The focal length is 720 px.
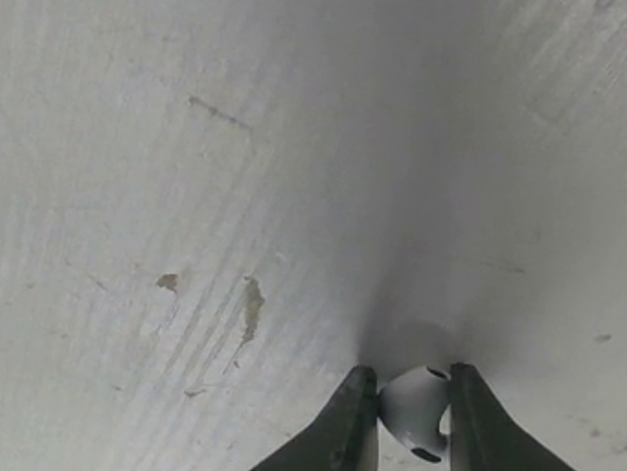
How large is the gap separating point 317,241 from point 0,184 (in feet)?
0.18

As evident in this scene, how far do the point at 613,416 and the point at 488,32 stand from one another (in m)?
0.09

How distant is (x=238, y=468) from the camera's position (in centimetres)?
17.0

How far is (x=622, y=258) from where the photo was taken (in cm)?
12.9

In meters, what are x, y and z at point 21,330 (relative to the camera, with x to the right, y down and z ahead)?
(-0.058, 0.019, 0.151)

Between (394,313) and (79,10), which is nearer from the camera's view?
(79,10)

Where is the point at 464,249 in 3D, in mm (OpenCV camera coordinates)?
(28, 3, 131)

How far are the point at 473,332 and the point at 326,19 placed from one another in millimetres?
67

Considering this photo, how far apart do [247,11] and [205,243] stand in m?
0.04

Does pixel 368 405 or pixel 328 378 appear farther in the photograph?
pixel 328 378

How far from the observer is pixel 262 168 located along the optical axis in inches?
4.96

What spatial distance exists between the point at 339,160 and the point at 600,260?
5.2 cm

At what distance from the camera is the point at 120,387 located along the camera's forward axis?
15.8cm

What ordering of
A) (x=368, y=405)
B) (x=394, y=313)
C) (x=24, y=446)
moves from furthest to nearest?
(x=24, y=446)
(x=394, y=313)
(x=368, y=405)

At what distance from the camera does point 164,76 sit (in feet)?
0.39

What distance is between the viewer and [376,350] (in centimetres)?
14.6

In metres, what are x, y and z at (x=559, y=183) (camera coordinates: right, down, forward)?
(0.043, -0.009, 0.121)

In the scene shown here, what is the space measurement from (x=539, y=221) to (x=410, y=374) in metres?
0.04

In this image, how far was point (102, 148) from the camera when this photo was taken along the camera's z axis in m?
0.13

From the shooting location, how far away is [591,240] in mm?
127

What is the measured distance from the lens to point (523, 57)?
11.1cm

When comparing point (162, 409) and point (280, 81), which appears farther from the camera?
point (162, 409)

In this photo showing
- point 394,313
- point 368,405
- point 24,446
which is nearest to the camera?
point 368,405
